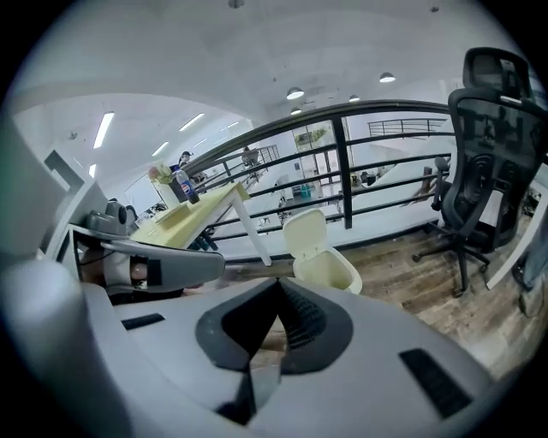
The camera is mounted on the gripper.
**Which is nearest the camera out of pixel (x=393, y=234) and the bin located at (x=330, y=267)? Format: JSON**
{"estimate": "bin located at (x=330, y=267)"}

**From this vantage point, how far off is pixel (x=324, y=275), in cm? Format: JSON**
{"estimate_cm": 67.1}

**Looking at this photo, what's the depth of pixel (x=366, y=239), in cm? Format: JSON**
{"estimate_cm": 87.0}

**Along the viewing direction, how far away is pixel (x=366, y=218), in cm? Format: JSON**
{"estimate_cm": 101.7}

**How much more distant from the viewpoint is pixel (x=282, y=100) than pixel (x=353, y=260), in cm? Format: JSON**
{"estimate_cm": 322.8}

**Distance of pixel (x=366, y=218) relative to the bin located at (x=330, y=267), in cm? Format: JSON**
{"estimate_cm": 69.4}

**How far are pixel (x=282, y=100) and pixel (x=393, y=234) from each other, in cm? Format: JSON**
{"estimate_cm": 576.6}

**the depth at pixel (x=347, y=165), in cm? Format: JSON**
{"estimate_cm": 73.7}

